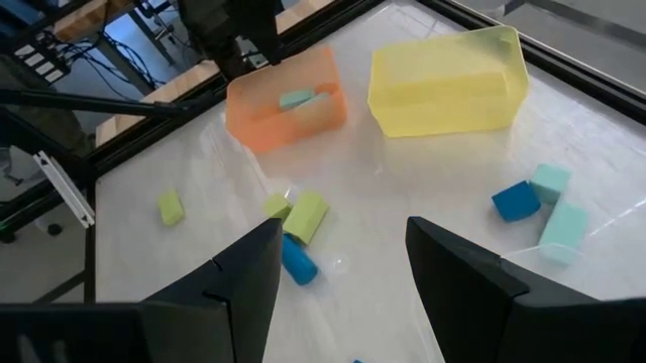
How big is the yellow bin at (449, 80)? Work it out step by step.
Actual size: about 18.6 cm
Edge pixels: (369, 99), (526, 72)
Apparent size = sqrt((526 - 369)^2 + (99 - 72)^2) = 159 px
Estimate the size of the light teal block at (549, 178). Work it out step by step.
Actual size: about 3.8 cm
Edge pixels: (542, 200), (554, 166)
Apparent size = sqrt((554 - 542)^2 + (200 - 166)^2) = 36 px
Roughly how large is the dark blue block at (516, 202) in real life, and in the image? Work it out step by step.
Actual size: about 3.4 cm
Edge pixels: (509, 187), (524, 217)
Apparent size = sqrt((524 - 509)^2 + (217 - 187)^2) = 34 px
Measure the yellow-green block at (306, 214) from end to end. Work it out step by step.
Actual size: about 6.1 cm
Edge pixels: (295, 236), (318, 194)
Apparent size = sqrt((318 - 295)^2 + (236 - 194)^2) = 48 px
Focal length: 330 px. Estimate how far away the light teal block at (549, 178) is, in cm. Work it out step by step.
Depth = focal length * actual size / apparent size = 330 * 3.8 / 36 = 34.8 cm
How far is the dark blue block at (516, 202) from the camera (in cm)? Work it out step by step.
Depth = focal length * actual size / apparent size = 330 * 3.4 / 34 = 33.0 cm
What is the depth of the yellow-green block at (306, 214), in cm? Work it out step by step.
Depth = focal length * actual size / apparent size = 330 * 6.1 / 48 = 41.9 cm
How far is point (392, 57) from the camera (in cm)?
48.1
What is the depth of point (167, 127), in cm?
65.3
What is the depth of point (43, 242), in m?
1.89
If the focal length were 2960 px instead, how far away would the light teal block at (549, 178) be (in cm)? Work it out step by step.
Depth = focal length * actual size / apparent size = 2960 * 3.8 / 36 = 312.4 cm
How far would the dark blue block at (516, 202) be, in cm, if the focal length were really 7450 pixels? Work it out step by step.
Depth = focal length * actual size / apparent size = 7450 * 3.4 / 34 = 745.0 cm
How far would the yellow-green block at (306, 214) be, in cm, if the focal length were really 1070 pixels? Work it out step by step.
Depth = focal length * actual size / apparent size = 1070 * 6.1 / 48 = 136.0 cm
